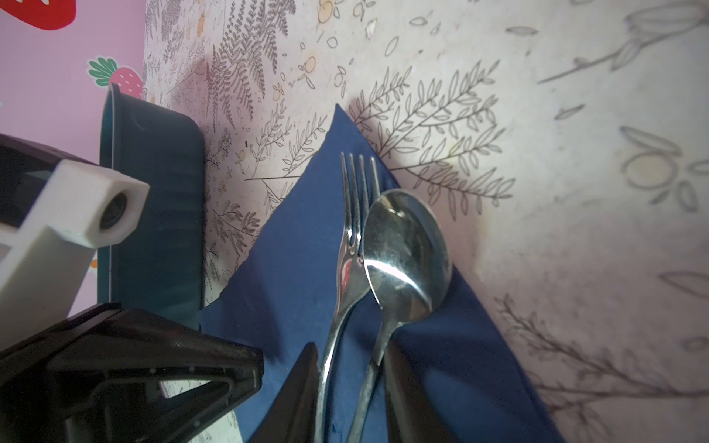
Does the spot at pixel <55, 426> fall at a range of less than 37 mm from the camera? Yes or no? No
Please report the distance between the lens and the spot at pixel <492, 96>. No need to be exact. 76 mm
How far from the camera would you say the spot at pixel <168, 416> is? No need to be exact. 127 mm
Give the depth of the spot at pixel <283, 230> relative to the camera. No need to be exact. 145 mm
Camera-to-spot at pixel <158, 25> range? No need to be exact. 396 mm
